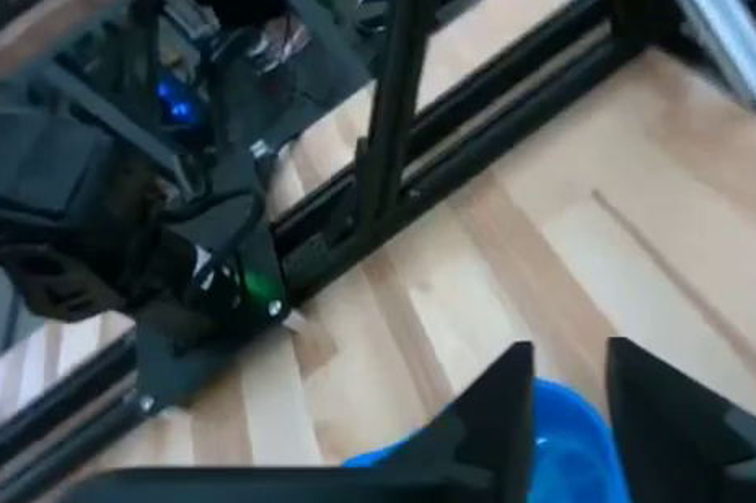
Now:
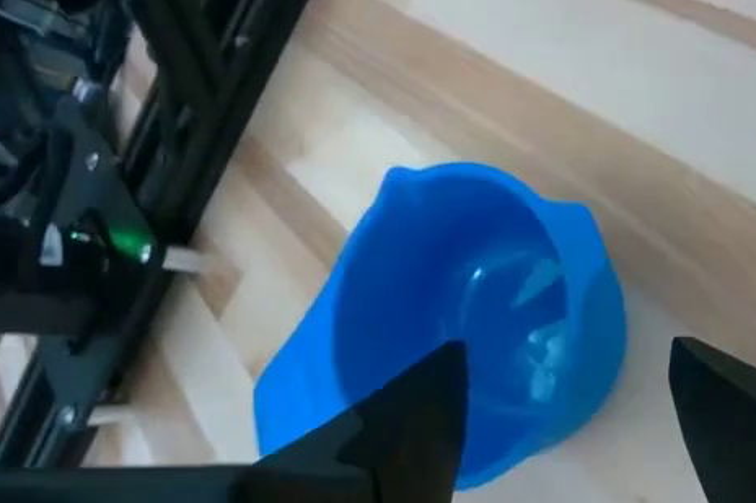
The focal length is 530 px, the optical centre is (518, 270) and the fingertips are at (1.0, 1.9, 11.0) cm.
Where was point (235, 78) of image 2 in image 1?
[397, 216]
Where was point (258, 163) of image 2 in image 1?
[384, 276]
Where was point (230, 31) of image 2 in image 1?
[408, 178]
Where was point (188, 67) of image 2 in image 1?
[371, 188]
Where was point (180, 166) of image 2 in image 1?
[327, 255]
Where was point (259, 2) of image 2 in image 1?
[438, 174]
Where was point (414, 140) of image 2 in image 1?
[512, 319]
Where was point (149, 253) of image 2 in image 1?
[278, 309]
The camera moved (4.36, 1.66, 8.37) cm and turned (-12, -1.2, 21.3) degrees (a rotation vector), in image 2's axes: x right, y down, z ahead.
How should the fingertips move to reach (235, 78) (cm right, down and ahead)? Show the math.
In image 1: (397, 216)
Lens distortion: small
With the camera's turn undone = (397, 216) rotated by (12, 1.2, -21.3) degrees = (372, 151)
Shift in x = 372 - 235 = 137 px
Pixels from centre = 372 - 518 = -146 px
Depth = (focal length * move right - pixels from centre * move ahead) / shift = (530 * 4.36 - (-146) * 8.37) / 137 = (2310.8 - (-1222.02)) / 137 = 3532.82 / 137 = 25.8 cm
Right of the camera = (x - centre x) * depth / focal length = (235 - 518) * 25.8 / 530 = -13.8 cm
Down from the camera = (y - centre y) * depth / focal length = (78 - 270) * 25.8 / 530 = -9.3 cm
Offset = (right, down, depth) - fingertips = (-13.8, -9.3, 25.8) - (1.0, 1.9, 11.0) = (-14.8, -11.2, 14.8) cm
Between the fingers? no
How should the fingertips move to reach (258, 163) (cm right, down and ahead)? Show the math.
In image 1: (384, 276)
Lens distortion: small
With the camera's turn undone = (384, 276) rotated by (12, 1.2, -21.3) degrees = (385, 214)
Shift in x = 385 - 258 = 127 px
Pixels from centre = 385 - 518 = -133 px
Depth = (focal length * move right - pixels from centre * move ahead) / shift = (530 * 4.36 - (-133) * 8.37) / 127 = (2310.8 - (-1113.21)) / 127 = 3424.01 / 127 = 27.0 cm
Right of the camera = (x - centre x) * depth / focal length = (258 - 518) * 27.0 / 530 = -13.2 cm
Down from the camera = (y - centre y) * depth / focal length = (163 - 270) * 27.0 / 530 = -5.5 cm
Offset = (right, down, depth) - fingertips = (-13.2, -5.5, 27.0) - (1.0, 1.9, 11.0) = (-14.2, -7.4, 16.0) cm
Between the fingers? no
